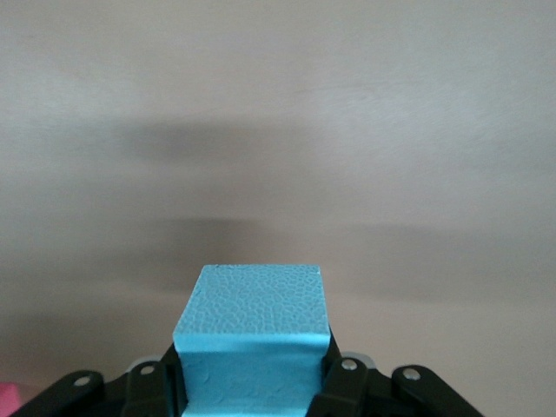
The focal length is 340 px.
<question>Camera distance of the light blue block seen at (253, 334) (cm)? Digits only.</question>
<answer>12.1</answer>
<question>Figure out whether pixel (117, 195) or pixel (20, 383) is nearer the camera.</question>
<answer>pixel (117, 195)</answer>
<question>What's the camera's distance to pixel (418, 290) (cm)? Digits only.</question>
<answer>30.2</answer>
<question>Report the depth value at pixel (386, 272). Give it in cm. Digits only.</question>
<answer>30.0</answer>
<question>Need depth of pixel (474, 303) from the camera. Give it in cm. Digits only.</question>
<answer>30.2</answer>
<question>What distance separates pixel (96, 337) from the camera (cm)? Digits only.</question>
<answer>32.8</answer>
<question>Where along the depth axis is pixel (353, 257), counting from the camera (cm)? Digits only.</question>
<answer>29.8</answer>
